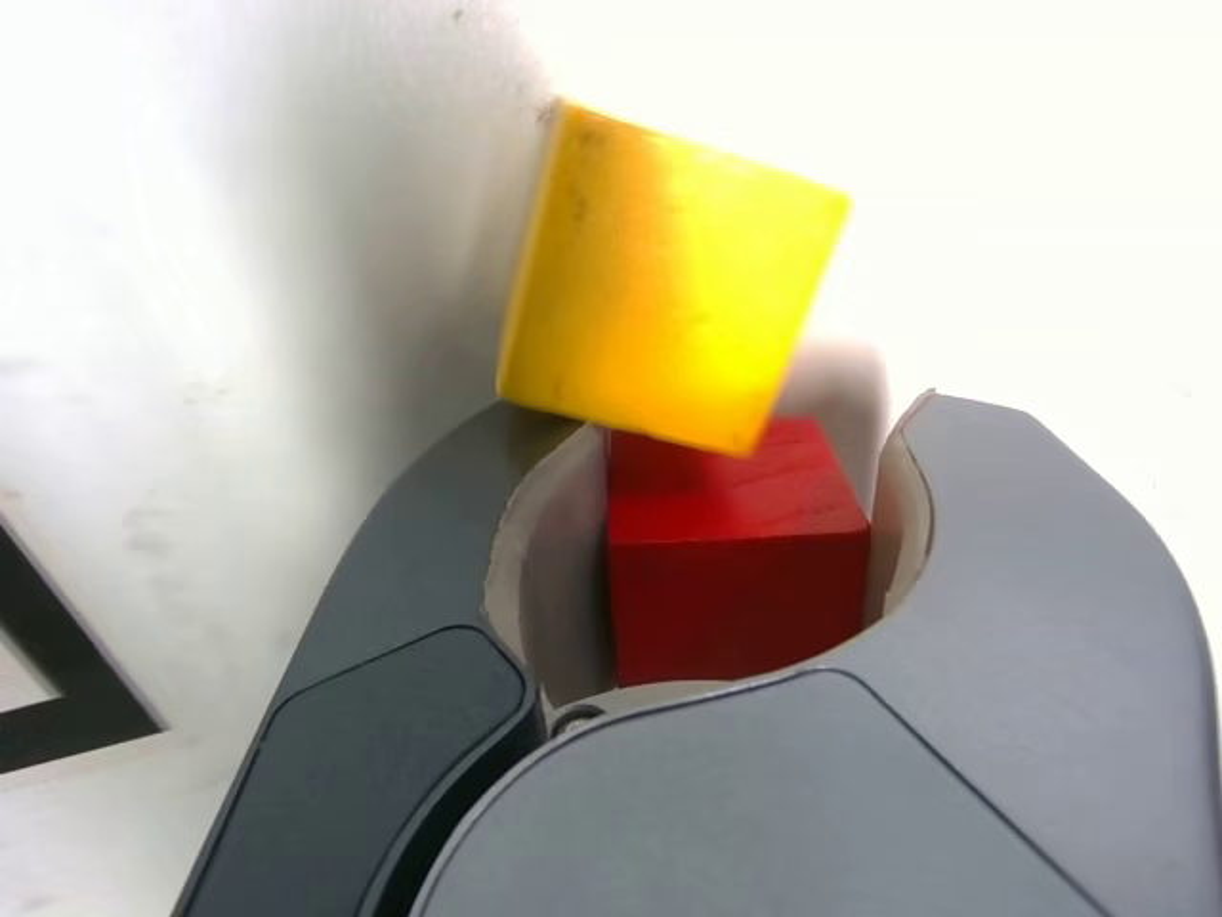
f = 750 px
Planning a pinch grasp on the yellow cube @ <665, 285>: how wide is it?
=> 1.6 inches
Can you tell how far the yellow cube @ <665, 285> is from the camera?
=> 4.0 inches
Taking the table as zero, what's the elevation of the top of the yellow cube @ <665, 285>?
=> 1.6 inches
